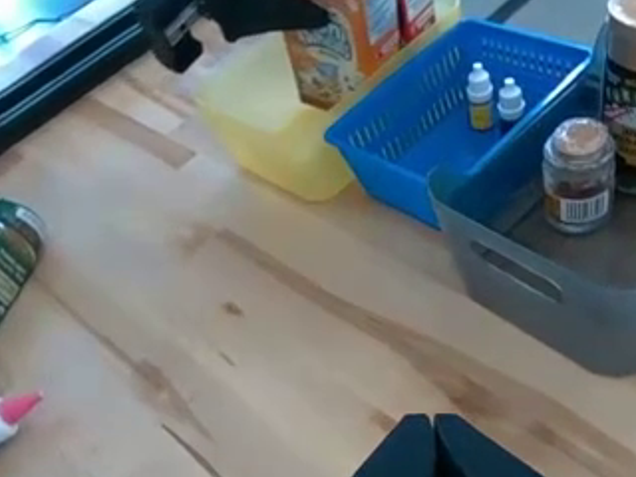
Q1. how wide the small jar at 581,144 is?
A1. 3.9 cm

